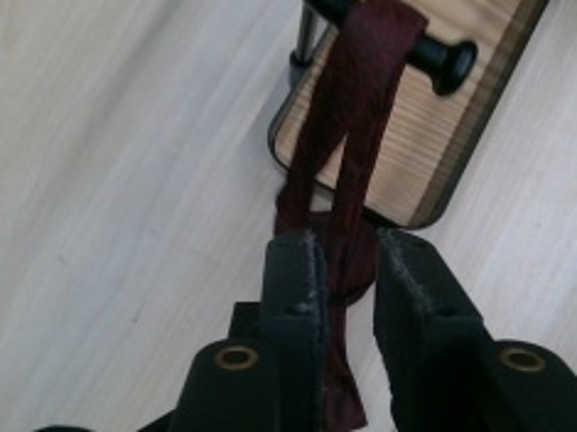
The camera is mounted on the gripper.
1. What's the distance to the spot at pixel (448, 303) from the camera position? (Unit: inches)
around 3.1 inches
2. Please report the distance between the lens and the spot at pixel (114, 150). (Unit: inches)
around 11.9 inches
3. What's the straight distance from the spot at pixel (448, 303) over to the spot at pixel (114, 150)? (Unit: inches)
around 10.2 inches
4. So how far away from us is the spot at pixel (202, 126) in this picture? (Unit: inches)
around 12.0 inches
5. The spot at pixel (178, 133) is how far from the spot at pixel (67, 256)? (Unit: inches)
around 3.6 inches
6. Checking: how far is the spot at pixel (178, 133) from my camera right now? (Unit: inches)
around 12.0 inches
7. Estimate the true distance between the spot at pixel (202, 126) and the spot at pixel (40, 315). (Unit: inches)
around 5.4 inches
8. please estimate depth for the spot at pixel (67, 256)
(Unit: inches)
around 11.6 inches
